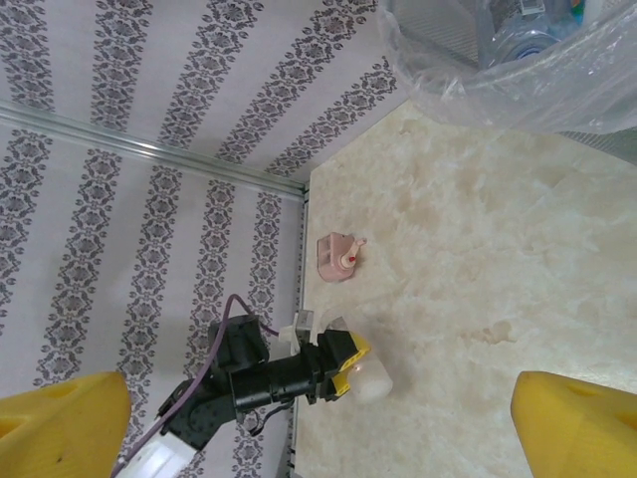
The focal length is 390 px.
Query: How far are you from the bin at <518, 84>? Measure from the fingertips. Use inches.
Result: Approximately 6.9 in.
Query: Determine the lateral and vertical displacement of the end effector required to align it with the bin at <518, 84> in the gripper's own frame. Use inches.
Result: Right by 3.8 in, up by 2.4 in.
